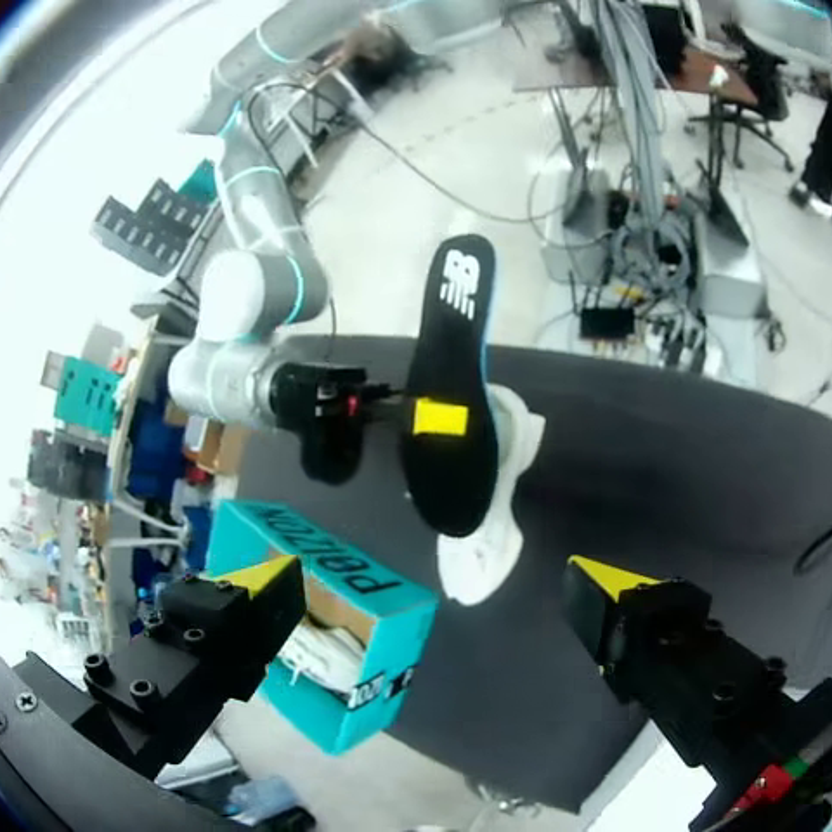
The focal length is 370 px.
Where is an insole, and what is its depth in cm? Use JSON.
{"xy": [453, 390], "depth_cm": 29.3}
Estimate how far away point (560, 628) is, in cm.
42.1
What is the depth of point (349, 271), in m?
2.032
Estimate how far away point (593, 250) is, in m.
0.991
